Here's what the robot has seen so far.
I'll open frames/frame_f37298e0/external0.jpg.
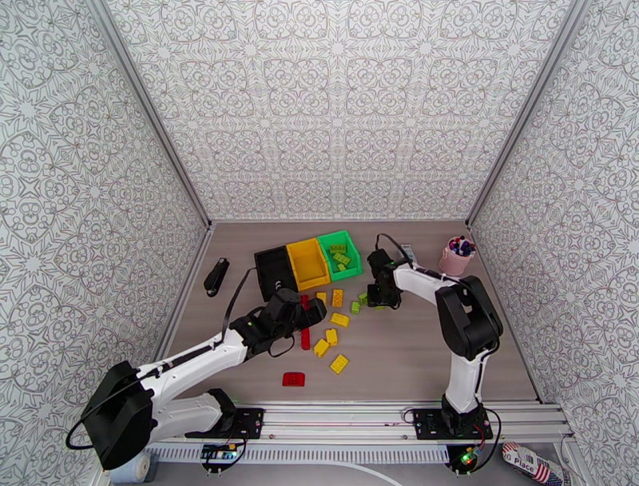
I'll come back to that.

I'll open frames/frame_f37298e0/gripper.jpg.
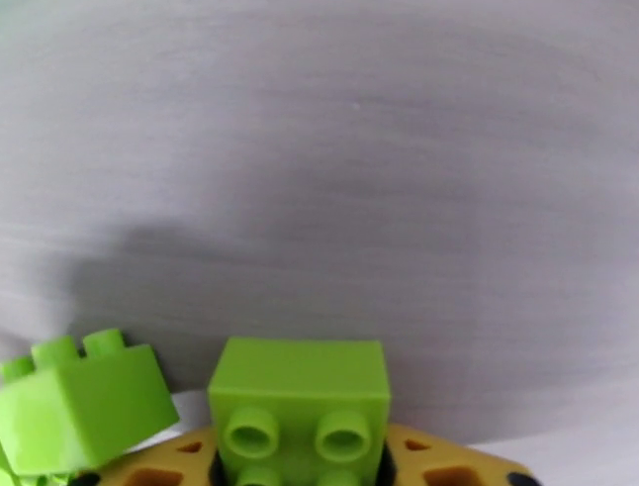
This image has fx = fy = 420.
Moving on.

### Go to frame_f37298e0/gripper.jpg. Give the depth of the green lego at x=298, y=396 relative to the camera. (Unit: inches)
2.6 in

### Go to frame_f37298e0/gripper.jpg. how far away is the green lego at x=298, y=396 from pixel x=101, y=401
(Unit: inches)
1.4 in

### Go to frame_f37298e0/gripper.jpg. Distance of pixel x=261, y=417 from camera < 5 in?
yes

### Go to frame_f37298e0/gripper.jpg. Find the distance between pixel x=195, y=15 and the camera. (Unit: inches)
2.5 in

